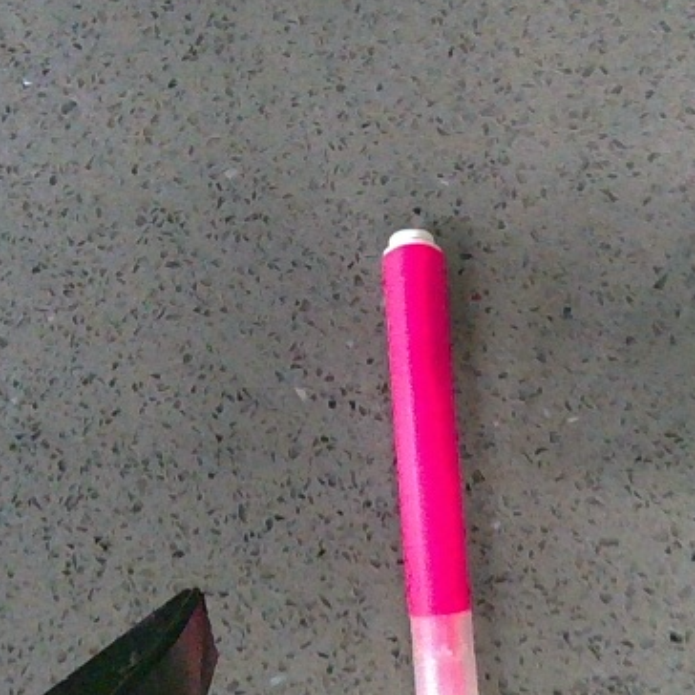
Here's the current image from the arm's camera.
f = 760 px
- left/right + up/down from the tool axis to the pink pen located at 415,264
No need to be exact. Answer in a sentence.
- The in-plane displacement between the gripper axis and the pink pen located at 415,264 amounts to 17 mm to the left and 15 mm up.
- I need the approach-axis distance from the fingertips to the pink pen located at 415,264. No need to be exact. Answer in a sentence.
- Ignoring sideways offset, the pink pen located at 415,264 is ahead of the fingertips along the gripper's axis by 106 mm.
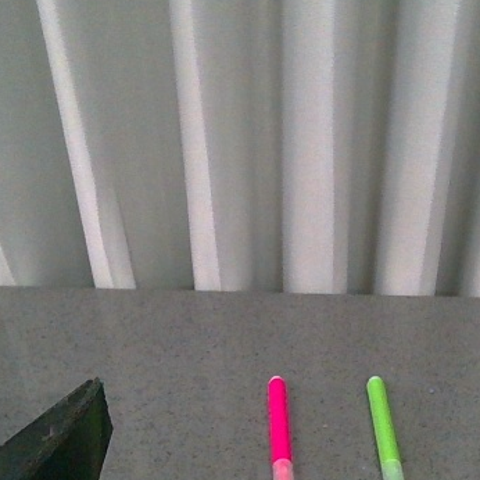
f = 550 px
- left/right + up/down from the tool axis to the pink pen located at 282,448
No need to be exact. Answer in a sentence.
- The in-plane displacement between the gripper axis and the pink pen located at 282,448 amounts to 8 mm to the left and 261 mm down.
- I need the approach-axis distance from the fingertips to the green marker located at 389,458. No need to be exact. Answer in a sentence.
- Ignoring sideways offset, the green marker located at 389,458 is ahead of the fingertips along the gripper's axis by 218 mm.
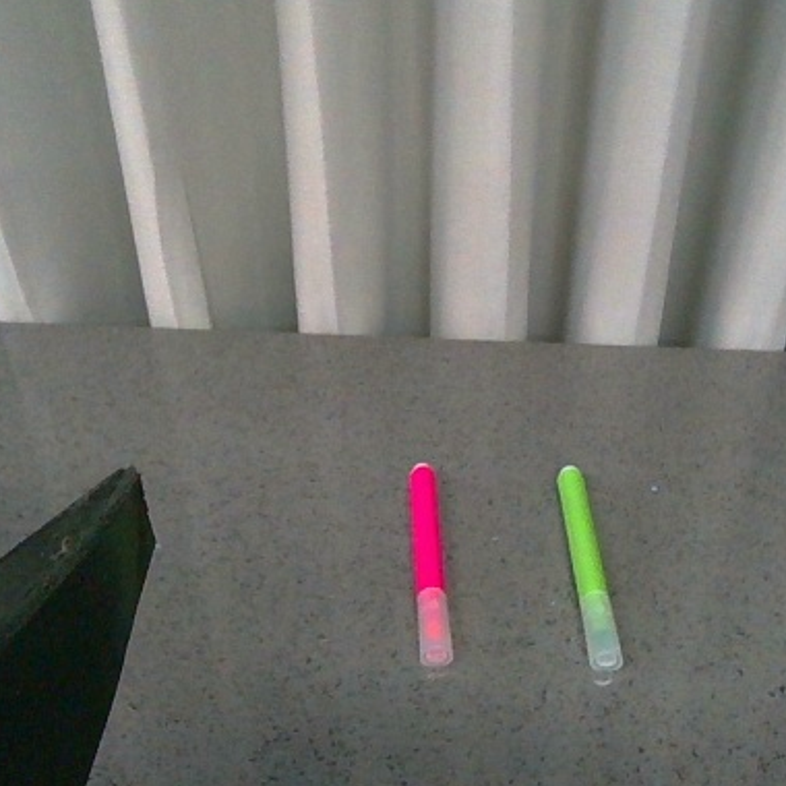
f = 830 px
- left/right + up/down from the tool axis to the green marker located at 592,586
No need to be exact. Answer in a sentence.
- The in-plane displacement between the gripper axis and the green marker located at 592,586 amounts to 85 mm to the right and 259 mm down.
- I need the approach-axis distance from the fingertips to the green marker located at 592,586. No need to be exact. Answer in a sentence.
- Ignoring sideways offset, the green marker located at 592,586 is ahead of the fingertips along the gripper's axis by 215 mm.
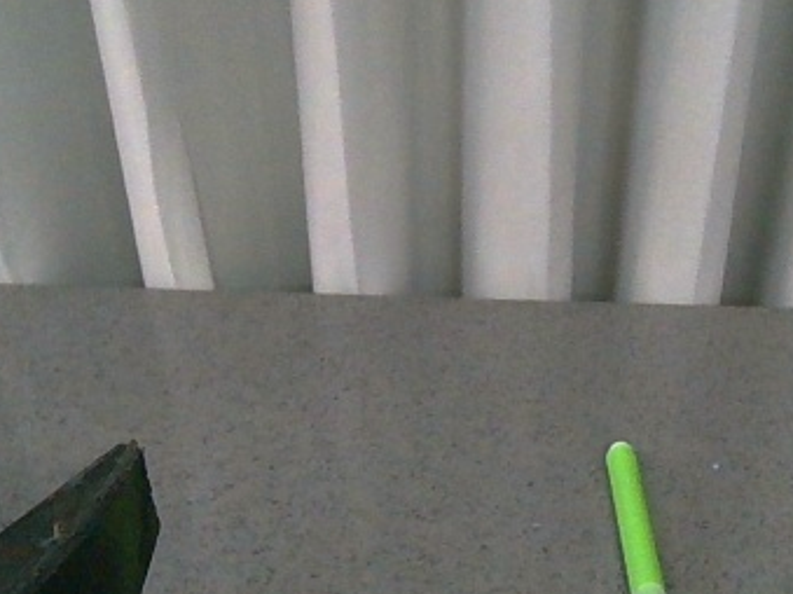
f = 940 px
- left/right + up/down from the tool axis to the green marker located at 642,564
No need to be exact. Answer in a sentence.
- The in-plane displacement between the gripper axis and the green marker located at 642,564 amounts to 81 mm to the right and 260 mm down.
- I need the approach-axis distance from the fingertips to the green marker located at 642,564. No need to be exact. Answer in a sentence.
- Ignoring sideways offset, the green marker located at 642,564 is ahead of the fingertips along the gripper's axis by 222 mm.
